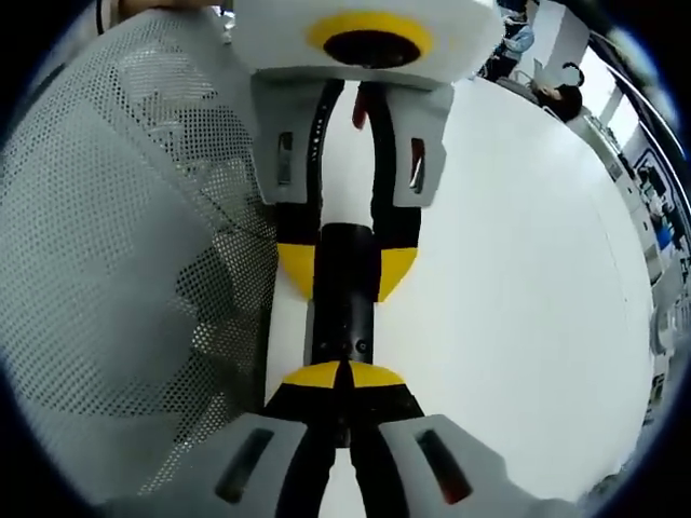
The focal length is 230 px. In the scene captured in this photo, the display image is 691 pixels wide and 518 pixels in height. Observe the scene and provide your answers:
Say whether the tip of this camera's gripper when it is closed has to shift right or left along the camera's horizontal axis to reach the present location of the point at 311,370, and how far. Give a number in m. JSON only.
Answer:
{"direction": "left", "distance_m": 0.026}

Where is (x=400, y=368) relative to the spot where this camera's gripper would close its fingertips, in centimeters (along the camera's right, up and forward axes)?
(2.7, -2.0, 1.2)

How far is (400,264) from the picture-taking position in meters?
0.13

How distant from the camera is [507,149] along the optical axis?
0.26 m

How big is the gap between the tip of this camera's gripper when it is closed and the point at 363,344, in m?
0.005

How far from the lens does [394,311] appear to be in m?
0.16

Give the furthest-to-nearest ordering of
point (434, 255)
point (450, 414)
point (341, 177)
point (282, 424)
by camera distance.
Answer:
point (341, 177) → point (434, 255) → point (450, 414) → point (282, 424)

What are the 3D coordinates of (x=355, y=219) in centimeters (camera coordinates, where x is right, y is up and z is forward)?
(1.0, 3.2, 18.6)

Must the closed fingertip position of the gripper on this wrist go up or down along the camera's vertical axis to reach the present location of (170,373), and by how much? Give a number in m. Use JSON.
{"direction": "down", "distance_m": 0.030}

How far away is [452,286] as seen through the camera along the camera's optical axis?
165mm

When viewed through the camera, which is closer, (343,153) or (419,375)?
(419,375)

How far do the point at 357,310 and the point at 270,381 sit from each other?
0.08 m

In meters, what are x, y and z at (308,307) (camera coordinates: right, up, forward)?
(-0.024, -0.033, 0.152)

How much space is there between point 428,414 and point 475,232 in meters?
0.16

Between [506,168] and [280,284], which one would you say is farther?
[506,168]

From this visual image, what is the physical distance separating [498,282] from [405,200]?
0.436 ft

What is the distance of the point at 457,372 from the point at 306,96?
0.632 ft

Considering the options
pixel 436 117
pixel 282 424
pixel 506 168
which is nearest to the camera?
pixel 282 424

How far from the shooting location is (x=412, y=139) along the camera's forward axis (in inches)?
3.65

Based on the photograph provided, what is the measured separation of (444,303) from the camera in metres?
0.16

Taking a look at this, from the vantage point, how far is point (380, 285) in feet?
0.45

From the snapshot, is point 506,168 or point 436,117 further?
point 506,168

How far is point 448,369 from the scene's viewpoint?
13.9cm

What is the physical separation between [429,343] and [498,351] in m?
0.07

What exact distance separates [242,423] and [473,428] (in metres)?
0.17

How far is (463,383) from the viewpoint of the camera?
0.438ft

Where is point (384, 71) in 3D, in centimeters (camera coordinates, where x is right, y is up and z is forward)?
(1.6, 7.1, 6.4)
